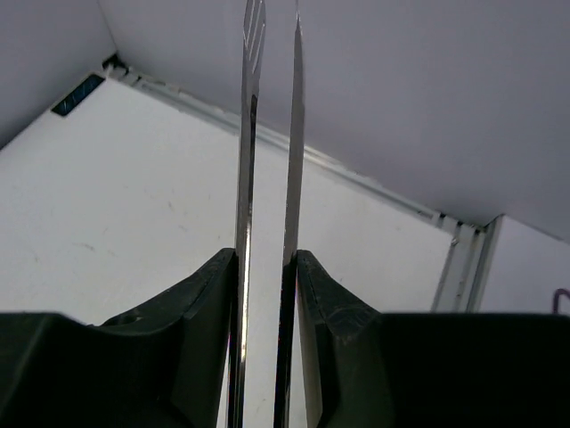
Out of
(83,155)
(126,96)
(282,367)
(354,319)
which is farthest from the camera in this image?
(126,96)

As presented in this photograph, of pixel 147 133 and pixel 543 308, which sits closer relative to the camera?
pixel 543 308

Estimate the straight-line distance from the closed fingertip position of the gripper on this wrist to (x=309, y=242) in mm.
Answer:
372

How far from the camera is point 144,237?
1.657ft

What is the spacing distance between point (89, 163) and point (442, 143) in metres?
0.54

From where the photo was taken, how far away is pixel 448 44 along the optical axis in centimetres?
39.5

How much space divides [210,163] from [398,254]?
0.33 meters

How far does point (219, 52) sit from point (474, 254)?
20.30 inches

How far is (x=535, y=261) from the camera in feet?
1.71

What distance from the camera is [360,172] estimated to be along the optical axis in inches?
24.42

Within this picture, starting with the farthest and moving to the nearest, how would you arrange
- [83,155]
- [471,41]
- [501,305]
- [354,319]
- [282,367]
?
[83,155] → [501,305] → [471,41] → [282,367] → [354,319]

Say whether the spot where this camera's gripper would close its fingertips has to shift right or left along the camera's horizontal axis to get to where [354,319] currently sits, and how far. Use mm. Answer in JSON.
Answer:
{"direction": "right", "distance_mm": 22}

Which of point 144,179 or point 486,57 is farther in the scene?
point 144,179

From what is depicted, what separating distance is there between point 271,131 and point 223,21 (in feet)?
0.63

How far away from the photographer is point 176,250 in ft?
1.64

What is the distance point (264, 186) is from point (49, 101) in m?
0.41

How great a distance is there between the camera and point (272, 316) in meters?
0.47

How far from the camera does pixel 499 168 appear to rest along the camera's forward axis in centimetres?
49.1

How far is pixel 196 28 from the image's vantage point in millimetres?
547

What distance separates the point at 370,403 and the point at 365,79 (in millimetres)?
504

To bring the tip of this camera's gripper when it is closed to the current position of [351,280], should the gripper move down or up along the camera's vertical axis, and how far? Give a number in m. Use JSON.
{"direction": "down", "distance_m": 0.073}

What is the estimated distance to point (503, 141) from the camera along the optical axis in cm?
45.9

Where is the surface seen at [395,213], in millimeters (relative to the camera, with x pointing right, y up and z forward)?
(185, 6, 550)

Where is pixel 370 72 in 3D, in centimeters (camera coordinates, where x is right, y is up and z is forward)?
(12.5, 19.5, 47.0)

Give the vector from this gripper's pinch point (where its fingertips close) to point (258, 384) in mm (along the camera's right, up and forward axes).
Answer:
(-19, -190, 280)

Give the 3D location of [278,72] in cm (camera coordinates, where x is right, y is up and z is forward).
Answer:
(0.0, 22.8, 55.0)
